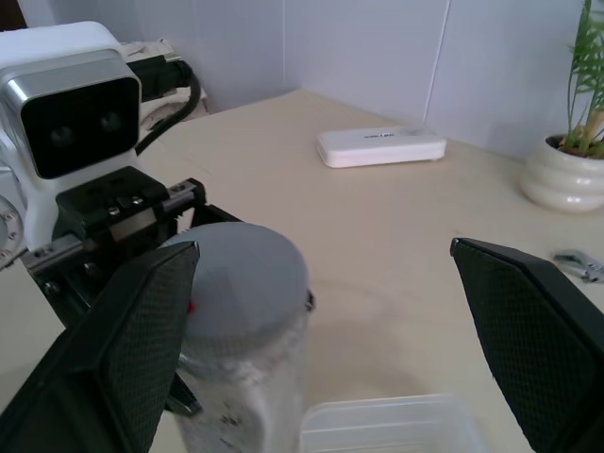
Question: Find the distance between the spot at (41, 41) and the spot at (22, 110). (in cm) A rough figure will do. Tell me briefly.
Answer: That's roughly 3 centimetres.

Question: What depth does the camera see the spot at (109, 113) at? (in cm) A rough figure will do. Tell me briefly.
Answer: It's roughly 14 centimetres from the lens.

Question: Could you estimate how far the spot at (584, 40) is from the camera? (in cm) A rough figure will do. Tell me briefly.
Answer: Approximately 43 centimetres.

Question: Tell me the distance from the viewpoint to the spot at (109, 84). (in cm) A rough figure will do. Tell me briefly.
Answer: 13 centimetres, roughly.

Question: Estimate the true distance between the spot at (40, 241) and the spot at (109, 113). (in cm) A rough figure will do. Tell me briefly.
Answer: 7 centimetres

Question: depth check: the spot at (40, 241) beyond the spot at (41, 41)?
Answer: Yep.

Question: the depth at the spot at (176, 408)? (in cm) A rough figure will do. Tell me briefly.
Answer: I'd say 12 centimetres.

